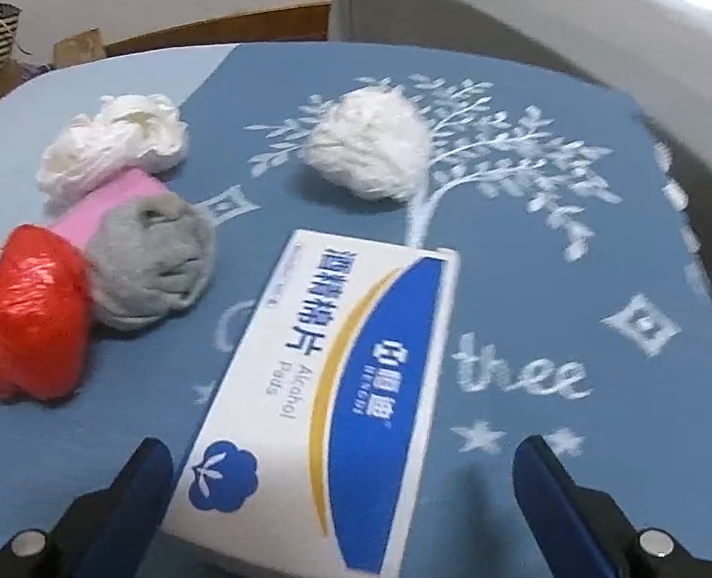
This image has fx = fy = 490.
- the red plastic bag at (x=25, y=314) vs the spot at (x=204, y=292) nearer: red plastic bag at (x=25, y=314)
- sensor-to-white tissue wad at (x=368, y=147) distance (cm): 19.6
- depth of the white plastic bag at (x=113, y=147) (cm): 19.8
